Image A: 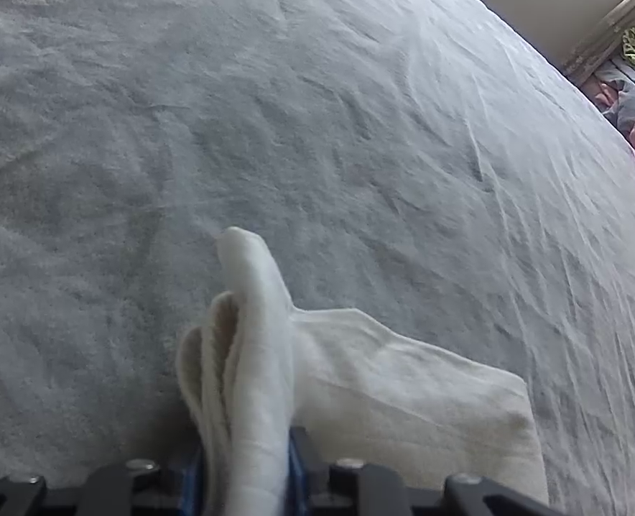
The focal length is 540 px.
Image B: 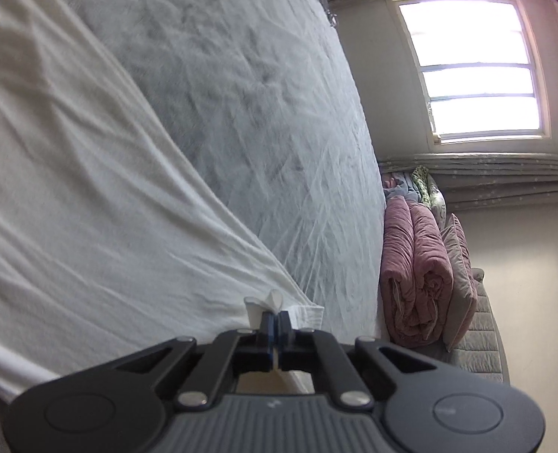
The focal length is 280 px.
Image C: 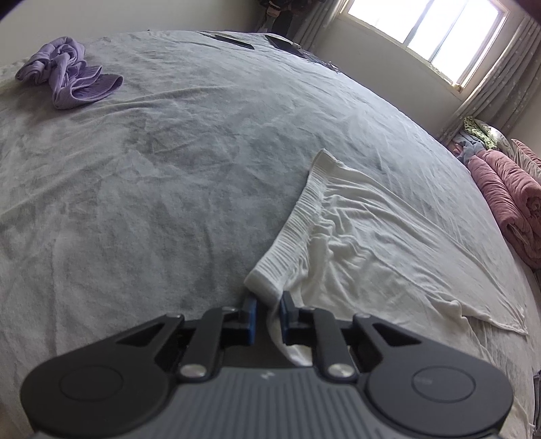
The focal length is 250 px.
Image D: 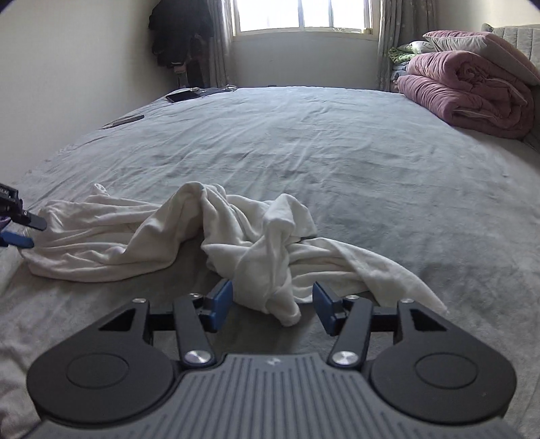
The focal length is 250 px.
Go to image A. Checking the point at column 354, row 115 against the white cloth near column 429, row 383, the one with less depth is the white cloth near column 429, row 383.
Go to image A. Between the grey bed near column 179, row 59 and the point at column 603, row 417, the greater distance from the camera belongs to the point at column 603, row 417.
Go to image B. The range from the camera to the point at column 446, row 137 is 2177 mm.
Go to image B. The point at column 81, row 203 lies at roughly 108 mm from the camera.
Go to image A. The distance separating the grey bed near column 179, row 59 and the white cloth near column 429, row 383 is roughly 213 mm.
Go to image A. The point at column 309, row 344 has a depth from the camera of 168 mm.
